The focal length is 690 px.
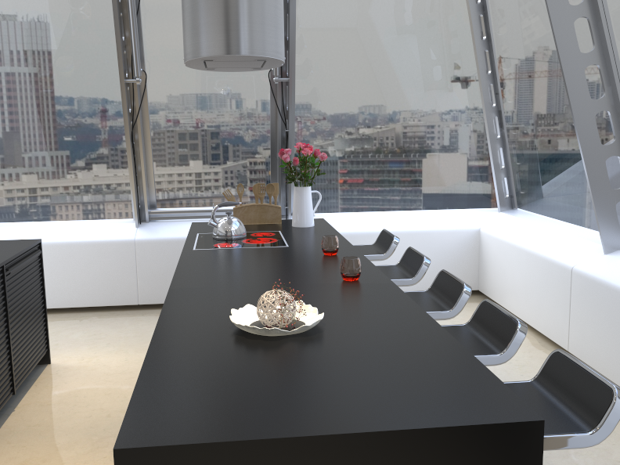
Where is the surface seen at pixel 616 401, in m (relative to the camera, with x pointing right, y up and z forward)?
(0.81, -0.45, 1.83)

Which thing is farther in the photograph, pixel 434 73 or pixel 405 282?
pixel 434 73

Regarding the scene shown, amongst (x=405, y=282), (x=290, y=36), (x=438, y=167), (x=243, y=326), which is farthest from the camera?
(x=438, y=167)

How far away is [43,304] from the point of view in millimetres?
4598

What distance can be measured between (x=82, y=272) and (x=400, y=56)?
332 cm

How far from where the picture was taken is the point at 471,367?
202cm

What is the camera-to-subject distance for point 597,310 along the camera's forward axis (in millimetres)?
4210

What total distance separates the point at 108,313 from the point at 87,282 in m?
0.32

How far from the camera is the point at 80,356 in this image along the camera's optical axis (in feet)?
15.9

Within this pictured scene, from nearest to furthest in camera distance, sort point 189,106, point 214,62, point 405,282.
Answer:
1. point 405,282
2. point 214,62
3. point 189,106

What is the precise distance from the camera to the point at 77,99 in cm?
591

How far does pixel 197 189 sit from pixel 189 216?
267mm

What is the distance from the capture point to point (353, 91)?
6.16 m

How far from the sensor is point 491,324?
2675 millimetres

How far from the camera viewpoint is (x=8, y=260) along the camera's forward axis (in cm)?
387

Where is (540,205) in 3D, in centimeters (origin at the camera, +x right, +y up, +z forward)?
(204, 24, 615)

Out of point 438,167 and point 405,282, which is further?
point 438,167

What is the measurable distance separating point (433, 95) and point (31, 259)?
12.2 ft

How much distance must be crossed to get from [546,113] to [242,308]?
12.4 feet

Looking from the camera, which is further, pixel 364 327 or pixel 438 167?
pixel 438 167

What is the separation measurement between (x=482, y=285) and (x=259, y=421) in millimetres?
4879

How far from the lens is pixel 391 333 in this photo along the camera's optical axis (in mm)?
2373

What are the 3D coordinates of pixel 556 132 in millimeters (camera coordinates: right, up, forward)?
(1910, 772, 5377)
